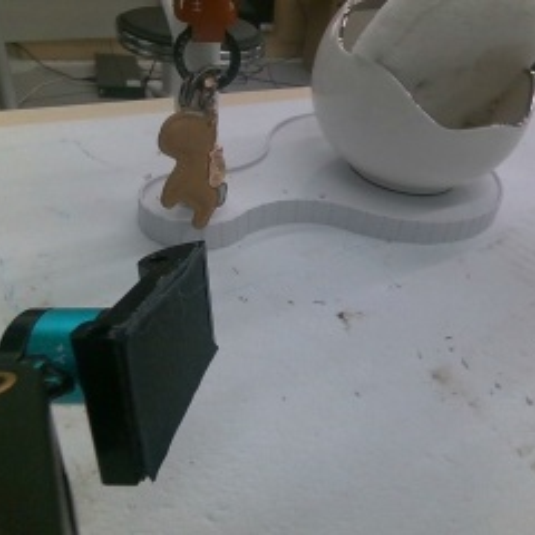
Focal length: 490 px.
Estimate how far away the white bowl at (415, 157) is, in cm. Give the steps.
Real size ~ 12.3 cm
Opposite edges: (315, 63), (509, 153)
Size in pixels = sqrt((509 - 315)**2 + (153 - 63)**2) = 214 px
Distance from the camera = focal length * real size / size in pixels = 490 * 12.3 / 214 = 28.2 cm
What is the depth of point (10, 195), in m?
0.257
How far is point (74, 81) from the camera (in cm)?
200.5
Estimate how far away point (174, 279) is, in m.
0.087
